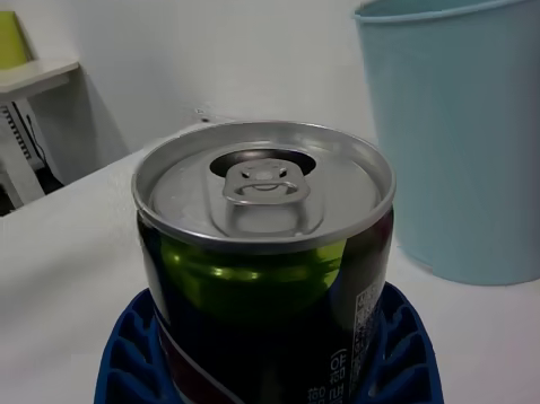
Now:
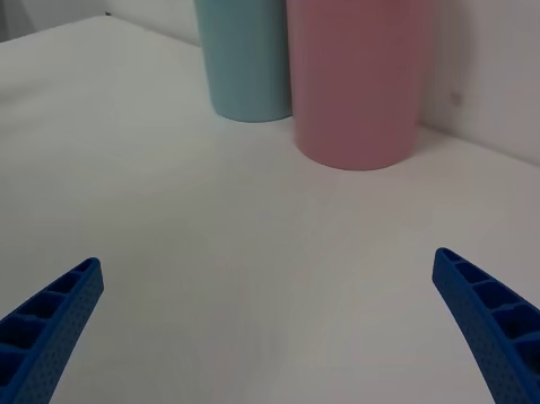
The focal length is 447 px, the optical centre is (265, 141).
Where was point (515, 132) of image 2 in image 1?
out of view
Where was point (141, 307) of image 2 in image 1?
out of view
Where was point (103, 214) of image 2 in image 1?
out of view
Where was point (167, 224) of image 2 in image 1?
out of view
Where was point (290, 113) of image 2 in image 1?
out of view
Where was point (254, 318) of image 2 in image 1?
out of view
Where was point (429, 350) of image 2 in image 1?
out of view
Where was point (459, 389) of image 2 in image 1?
out of view
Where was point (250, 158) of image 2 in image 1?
out of view
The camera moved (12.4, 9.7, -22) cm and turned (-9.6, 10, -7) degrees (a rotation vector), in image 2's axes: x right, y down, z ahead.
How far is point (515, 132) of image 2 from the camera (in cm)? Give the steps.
Match in image 1: out of view, so can't triangulate
Estimated depth ≈ 49.9 cm
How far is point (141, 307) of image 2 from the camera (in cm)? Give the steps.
Match in image 1: out of view, so can't triangulate
Estimated depth ≈ 36.4 cm
